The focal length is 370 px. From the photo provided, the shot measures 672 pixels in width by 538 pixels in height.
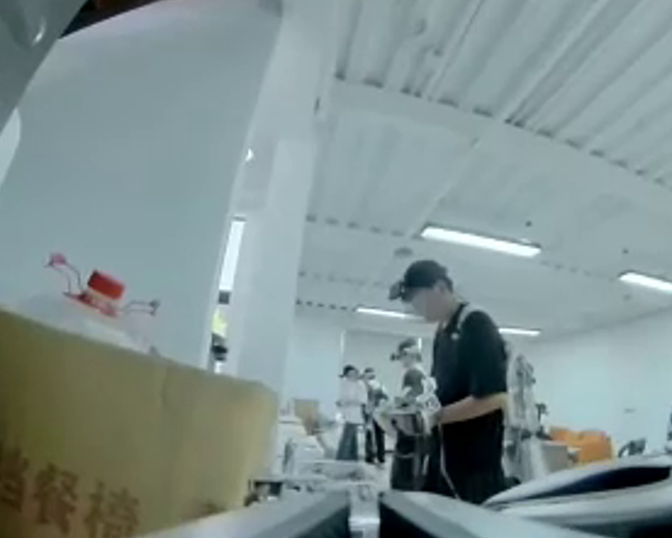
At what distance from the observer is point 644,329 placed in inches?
151.10

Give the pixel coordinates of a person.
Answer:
[446,385]

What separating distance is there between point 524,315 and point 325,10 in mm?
4235

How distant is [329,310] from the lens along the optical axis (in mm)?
4461

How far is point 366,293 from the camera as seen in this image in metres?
4.23

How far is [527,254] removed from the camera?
3098 mm

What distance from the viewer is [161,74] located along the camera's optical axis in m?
1.24

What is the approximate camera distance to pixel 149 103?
119.1 cm

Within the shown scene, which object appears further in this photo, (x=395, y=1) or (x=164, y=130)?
(x=395, y=1)

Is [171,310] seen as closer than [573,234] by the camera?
Yes

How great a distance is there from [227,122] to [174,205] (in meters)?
0.35

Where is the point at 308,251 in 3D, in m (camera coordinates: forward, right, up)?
(3.998, -0.304, 0.187)

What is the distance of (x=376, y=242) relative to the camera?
12.036 ft

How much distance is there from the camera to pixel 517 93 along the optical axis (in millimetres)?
1896

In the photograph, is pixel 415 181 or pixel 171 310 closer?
pixel 171 310

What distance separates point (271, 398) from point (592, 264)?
13.659 ft

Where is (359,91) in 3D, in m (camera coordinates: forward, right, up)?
(2.065, 0.120, 1.038)

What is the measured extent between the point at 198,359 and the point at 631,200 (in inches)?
118.12
